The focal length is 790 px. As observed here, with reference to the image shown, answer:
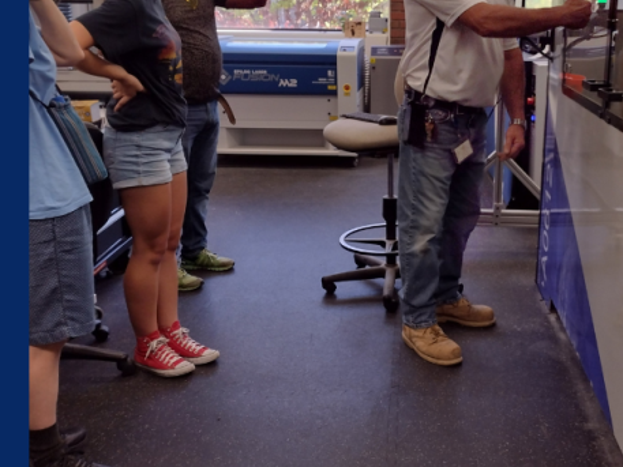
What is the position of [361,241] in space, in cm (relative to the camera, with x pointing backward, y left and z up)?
(-376, -24, -4)

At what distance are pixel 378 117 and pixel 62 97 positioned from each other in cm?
156

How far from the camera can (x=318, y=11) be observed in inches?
265

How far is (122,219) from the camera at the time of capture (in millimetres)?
3442

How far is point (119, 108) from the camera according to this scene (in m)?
2.26

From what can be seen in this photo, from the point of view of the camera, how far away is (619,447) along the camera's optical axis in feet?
6.39

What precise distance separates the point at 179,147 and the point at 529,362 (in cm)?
131

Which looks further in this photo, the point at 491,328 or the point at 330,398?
the point at 491,328

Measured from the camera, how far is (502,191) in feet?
13.1

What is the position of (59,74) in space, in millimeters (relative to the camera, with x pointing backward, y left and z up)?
(-3575, 1084, 695)

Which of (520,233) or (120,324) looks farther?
(520,233)

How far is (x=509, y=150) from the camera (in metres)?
2.52

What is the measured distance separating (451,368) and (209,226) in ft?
6.42

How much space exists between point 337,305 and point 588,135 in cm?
131

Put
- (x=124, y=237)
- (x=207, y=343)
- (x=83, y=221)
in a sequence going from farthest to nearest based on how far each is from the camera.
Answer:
(x=124, y=237) → (x=207, y=343) → (x=83, y=221)

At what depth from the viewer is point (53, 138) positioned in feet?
5.67

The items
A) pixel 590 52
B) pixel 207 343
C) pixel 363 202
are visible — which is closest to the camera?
pixel 590 52

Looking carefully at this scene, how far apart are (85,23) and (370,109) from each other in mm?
3339

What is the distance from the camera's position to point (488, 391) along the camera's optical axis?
238 cm

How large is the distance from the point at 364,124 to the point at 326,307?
2.39 ft

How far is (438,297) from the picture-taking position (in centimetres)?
278

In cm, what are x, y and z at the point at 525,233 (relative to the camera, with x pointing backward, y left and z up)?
(-395, -109, 0)
